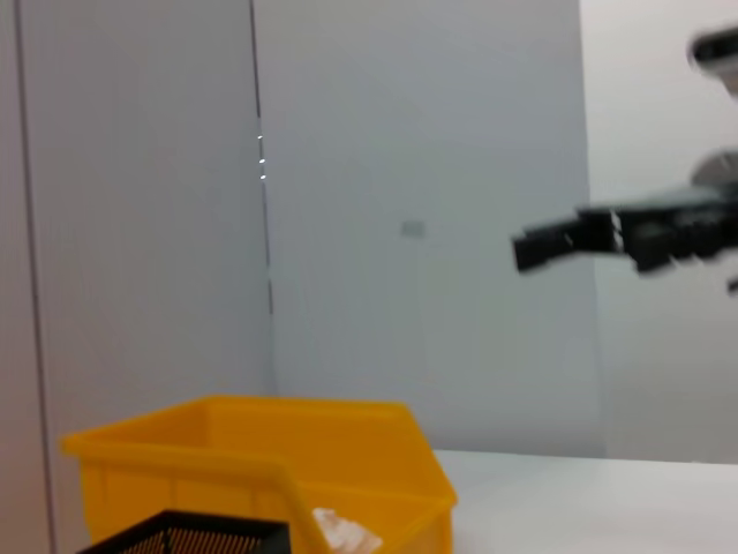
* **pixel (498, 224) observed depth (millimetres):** 807
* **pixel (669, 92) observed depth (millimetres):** 2279
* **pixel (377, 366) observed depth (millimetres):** 861
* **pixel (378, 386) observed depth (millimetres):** 861
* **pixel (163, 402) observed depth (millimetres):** 679
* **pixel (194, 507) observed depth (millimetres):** 407
